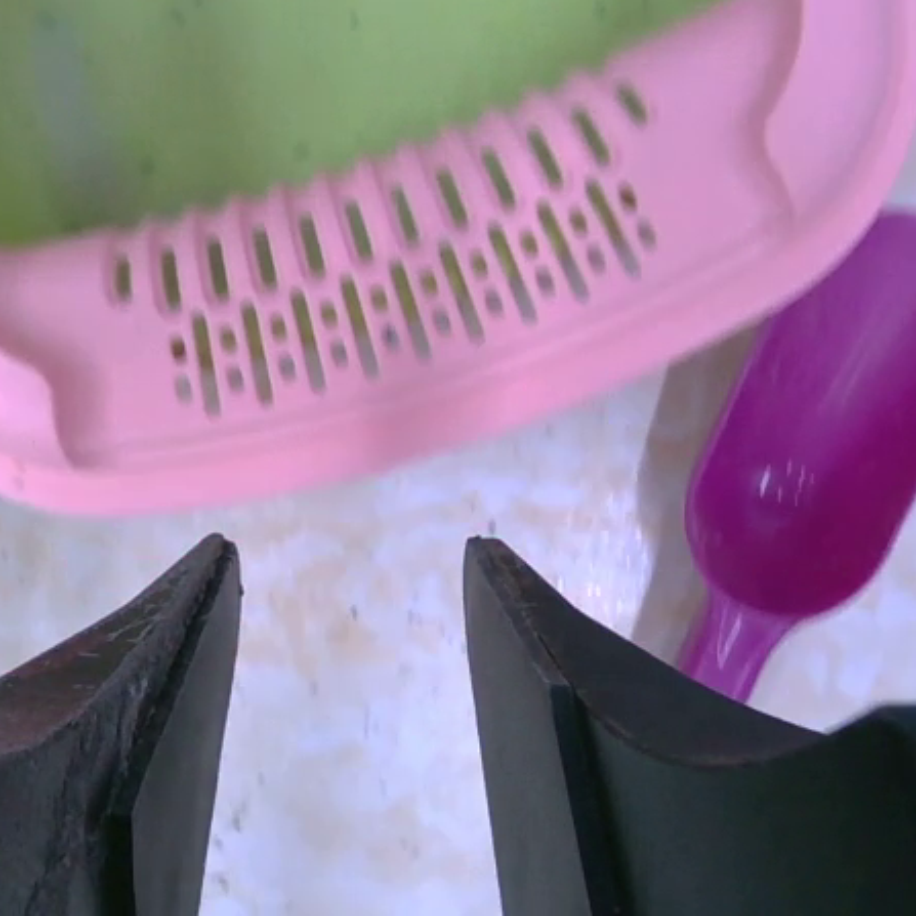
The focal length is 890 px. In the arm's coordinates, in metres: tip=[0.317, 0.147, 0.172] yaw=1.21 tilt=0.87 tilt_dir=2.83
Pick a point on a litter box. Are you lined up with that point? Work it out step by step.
Litter box: at (279, 199)
Where the gripper would land if it went straight down: (393, 491)
Gap right in the image ≈ -0.026 m
Gap up in the image ≈ 0.079 m
Image right, in the arm's axes = (cos(yaw), sin(yaw)) = (cos(1.21), sin(1.21)) = (0.353, 0.936)
Image up, in the arm's axes = (-sin(yaw), cos(yaw)) = (-0.936, 0.353)
Move = gap right × image right + gap up × image up = -0.026 × (0.353, 0.936) + 0.079 × (-0.936, 0.353) = (-0.083, 0.004) m
Target = tip + move = (0.317, 0.147) + (-0.083, 0.004) = (0.234, 0.151) m
Distance to move = √((-0.083)² + 0.004²) = 0.083 m
Lined up (within 0.02 m)? 0.083 ≥ 0.02, so no
